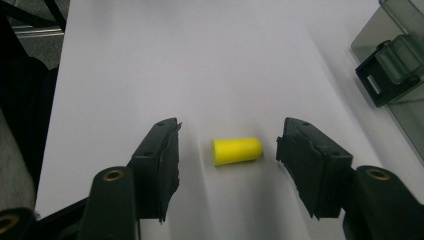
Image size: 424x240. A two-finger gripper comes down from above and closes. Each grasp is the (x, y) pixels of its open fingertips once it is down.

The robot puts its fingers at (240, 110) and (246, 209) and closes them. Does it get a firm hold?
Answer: Yes

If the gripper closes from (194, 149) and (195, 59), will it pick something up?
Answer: No

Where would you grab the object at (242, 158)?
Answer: [[232, 123], [240, 189]]

